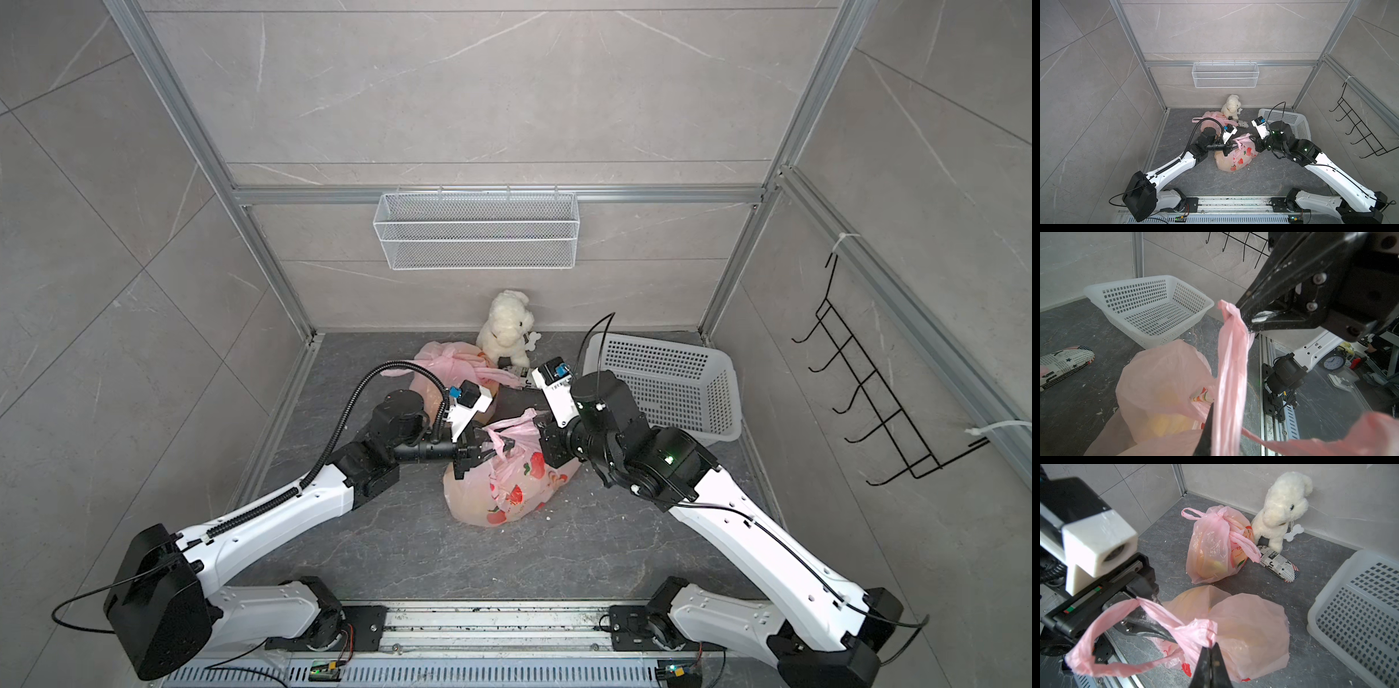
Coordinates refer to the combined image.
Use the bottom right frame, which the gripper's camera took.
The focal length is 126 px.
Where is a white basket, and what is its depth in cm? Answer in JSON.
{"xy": [1360, 609], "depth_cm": 34.5}
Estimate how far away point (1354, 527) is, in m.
0.416
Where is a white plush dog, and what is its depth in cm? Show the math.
Pixel: (1282, 508)
Endpoints: (1265, 501), (1298, 518)
Apparent size = √((1298 - 1265)² + (518 - 501)²) = 37 px
Real size ≈ 10.0 cm
Depth = focal length × real size / apparent size = 126 × 10.0 / 37 = 34.1 cm
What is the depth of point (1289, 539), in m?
0.417
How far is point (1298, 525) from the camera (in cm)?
37.8
